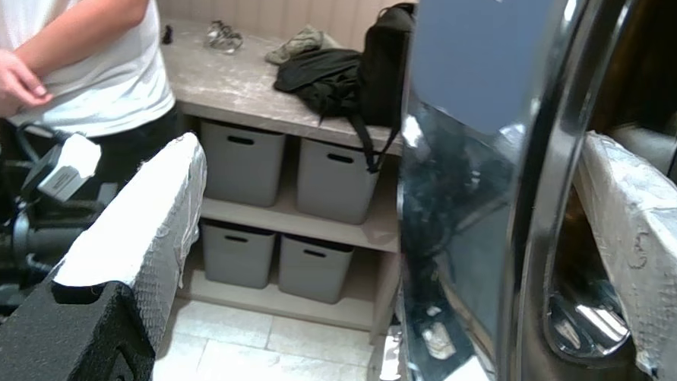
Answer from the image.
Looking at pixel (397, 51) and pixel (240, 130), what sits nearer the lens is pixel (397, 51).
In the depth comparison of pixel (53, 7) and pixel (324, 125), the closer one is pixel (53, 7).
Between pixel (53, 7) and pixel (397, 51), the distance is 0.7 m.
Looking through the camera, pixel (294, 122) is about 1.2 m away.
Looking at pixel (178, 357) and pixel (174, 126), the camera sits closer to pixel (174, 126).
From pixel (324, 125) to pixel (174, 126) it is 0.4 m.
